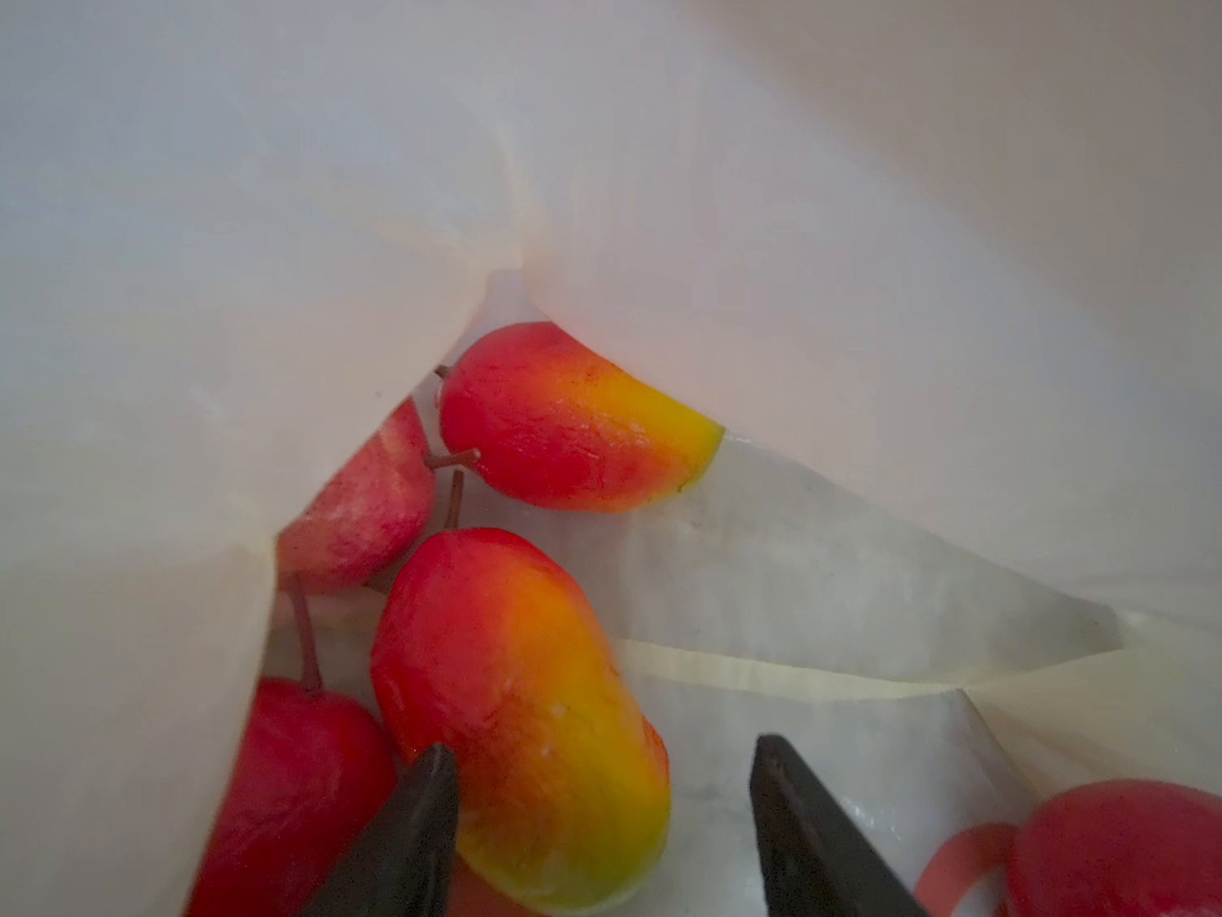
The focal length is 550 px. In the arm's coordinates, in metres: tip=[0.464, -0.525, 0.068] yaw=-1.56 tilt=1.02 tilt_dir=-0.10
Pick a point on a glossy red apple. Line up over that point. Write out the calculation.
Glossy red apple: at (1129, 853)
Spot straight below the gripper: (592, 771)
Gap right in the picture: about 0.109 m
Gap up in the picture: about -0.013 m
Picture right, in the arm's axes = (cos(yaw), sin(yaw)) = (cos(-1.56), sin(-1.56)) = (0.011, -1.000)
Picture up, in the arm's axes = (-sin(yaw), cos(yaw)) = (1.000, 0.011)
Move = gap right * picture right + gap up * picture up = 0.109 * (0.011, -1.000) + (-0.013) * (1.000, 0.011) = (-0.012, -0.109) m
Target = tip + move = (0.464, -0.525) + (-0.012, -0.109) = (0.452, -0.634) m
Length of the move = sqrt((-0.012)^2 + (-0.109)^2) = 0.110 m
Already lined up (within 0.02 m)? 0.110 >= 0.02, so no
